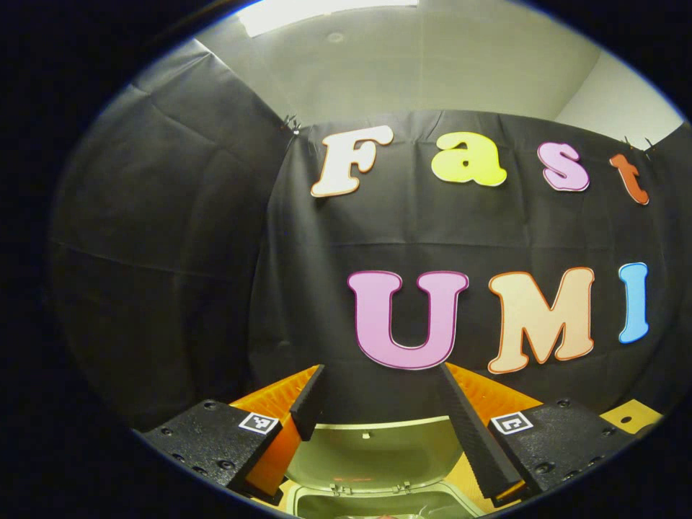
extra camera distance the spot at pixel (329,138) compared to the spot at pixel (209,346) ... 25.9 centimeters
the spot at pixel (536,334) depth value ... 37.5 centimeters
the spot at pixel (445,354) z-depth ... 46.3 centimeters
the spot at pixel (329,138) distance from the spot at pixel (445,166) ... 43.9 centimeters
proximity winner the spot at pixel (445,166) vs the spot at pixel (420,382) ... the spot at pixel (420,382)
